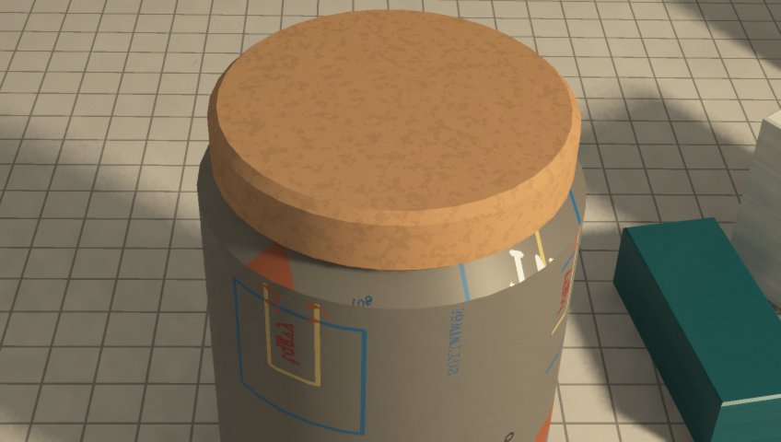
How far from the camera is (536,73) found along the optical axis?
10.55 inches

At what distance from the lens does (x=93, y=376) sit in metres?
0.36

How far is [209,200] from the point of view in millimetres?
260

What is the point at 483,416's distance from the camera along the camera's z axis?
26.7cm

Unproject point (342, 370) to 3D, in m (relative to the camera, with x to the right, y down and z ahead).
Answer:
(-0.010, 0.030, 0.251)

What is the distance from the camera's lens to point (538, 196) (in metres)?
0.24

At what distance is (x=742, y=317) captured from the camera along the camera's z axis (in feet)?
1.14

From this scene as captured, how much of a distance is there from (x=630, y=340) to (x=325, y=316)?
0.516 ft

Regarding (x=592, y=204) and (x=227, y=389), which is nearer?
(x=227, y=389)

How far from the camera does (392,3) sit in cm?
52.7

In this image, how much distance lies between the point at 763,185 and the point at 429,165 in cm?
16.7

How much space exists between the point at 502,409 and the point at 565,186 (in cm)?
5.2

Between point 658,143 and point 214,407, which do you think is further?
point 658,143

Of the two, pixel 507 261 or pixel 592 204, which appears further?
pixel 592 204

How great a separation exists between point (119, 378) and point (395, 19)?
0.463 feet

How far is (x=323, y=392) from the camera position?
0.26 metres

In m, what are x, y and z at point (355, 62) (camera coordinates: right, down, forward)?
(-0.008, -0.035, 0.270)
